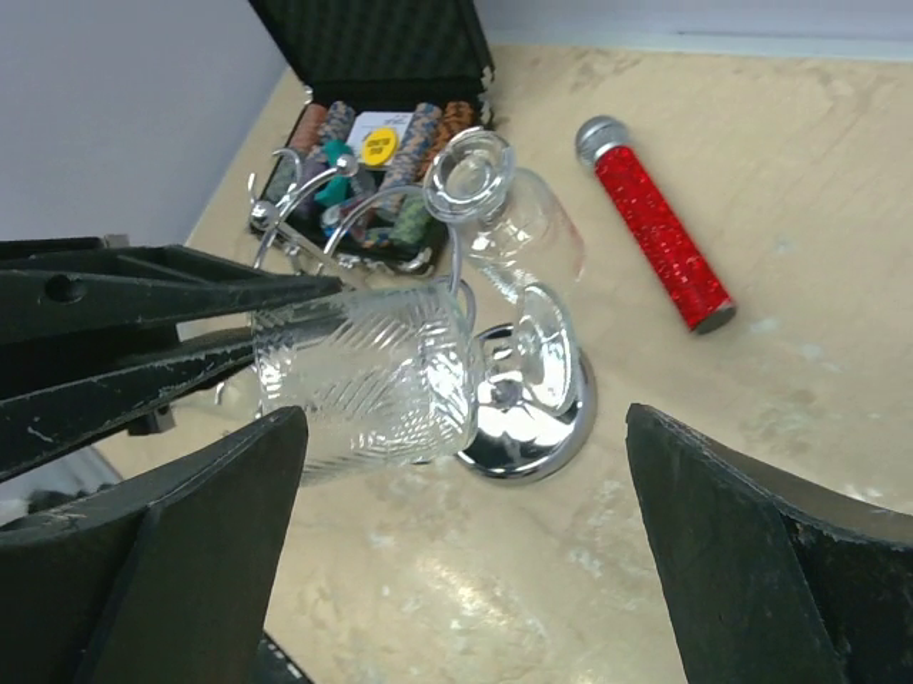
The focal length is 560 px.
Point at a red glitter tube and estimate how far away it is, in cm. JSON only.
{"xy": [656, 221], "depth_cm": 46.7}
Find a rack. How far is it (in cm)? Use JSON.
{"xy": [542, 428], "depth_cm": 47.4}
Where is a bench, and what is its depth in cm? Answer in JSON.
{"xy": [842, 285], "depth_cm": 41.7}
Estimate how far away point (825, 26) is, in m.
0.490
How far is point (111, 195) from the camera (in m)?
0.792
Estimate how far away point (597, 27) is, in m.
0.611
